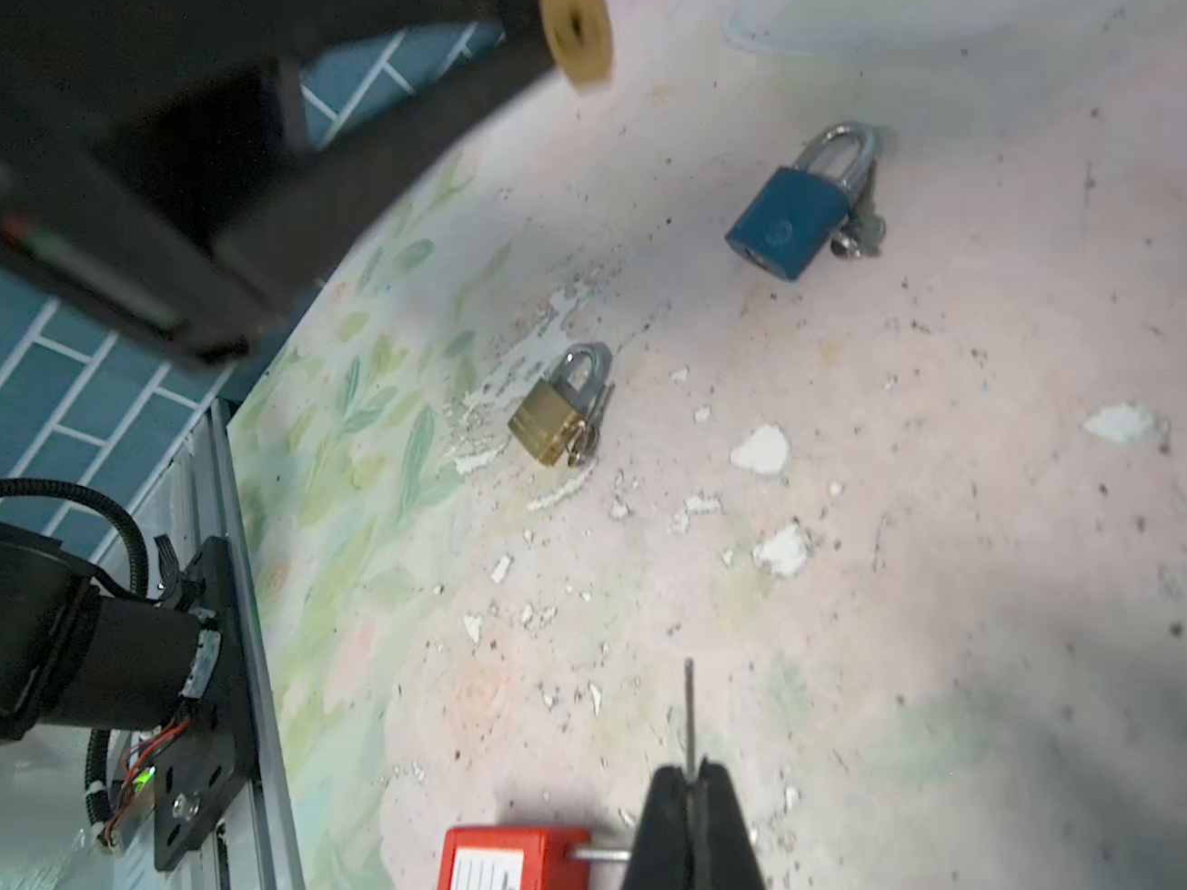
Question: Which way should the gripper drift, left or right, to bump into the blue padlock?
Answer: Right

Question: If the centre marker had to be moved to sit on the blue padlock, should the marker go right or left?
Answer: Right

